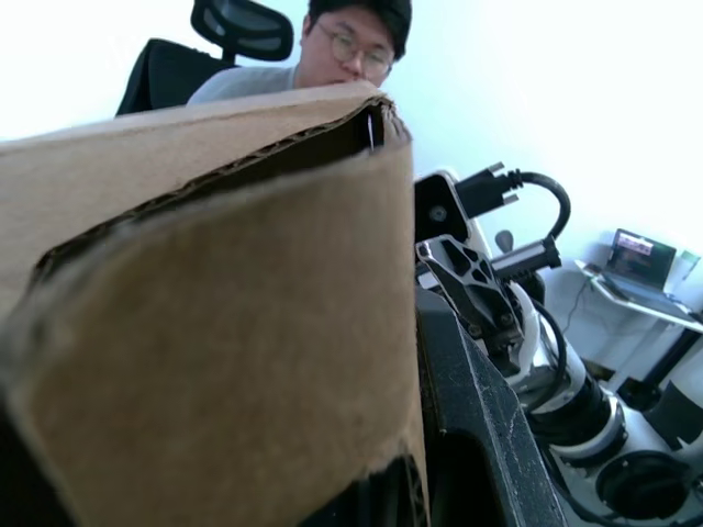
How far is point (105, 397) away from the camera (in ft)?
0.166

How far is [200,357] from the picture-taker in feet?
0.177

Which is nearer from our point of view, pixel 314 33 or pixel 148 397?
pixel 148 397

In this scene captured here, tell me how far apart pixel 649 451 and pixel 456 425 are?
1.169ft

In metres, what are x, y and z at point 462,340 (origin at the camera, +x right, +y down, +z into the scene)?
(0.018, 0.013, 0.072)

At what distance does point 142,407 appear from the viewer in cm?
5.2

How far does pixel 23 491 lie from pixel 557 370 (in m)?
0.292

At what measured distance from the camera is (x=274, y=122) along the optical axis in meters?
0.066

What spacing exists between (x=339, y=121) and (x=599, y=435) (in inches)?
13.80

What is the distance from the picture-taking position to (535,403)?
292mm

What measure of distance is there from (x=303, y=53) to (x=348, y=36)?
4.02 inches

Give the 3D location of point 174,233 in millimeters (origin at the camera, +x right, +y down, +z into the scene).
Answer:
(-22, -3, 52)

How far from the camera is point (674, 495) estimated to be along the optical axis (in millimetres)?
322

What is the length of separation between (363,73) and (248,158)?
0.872 metres

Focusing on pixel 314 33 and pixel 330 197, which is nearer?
pixel 330 197

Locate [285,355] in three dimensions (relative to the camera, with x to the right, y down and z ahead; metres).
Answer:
(-0.009, 0.012, 0.057)

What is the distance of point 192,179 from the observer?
0.208ft

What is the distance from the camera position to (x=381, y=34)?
0.825m

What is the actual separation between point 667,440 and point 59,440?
1.338 feet

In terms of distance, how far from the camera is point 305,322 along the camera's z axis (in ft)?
0.189
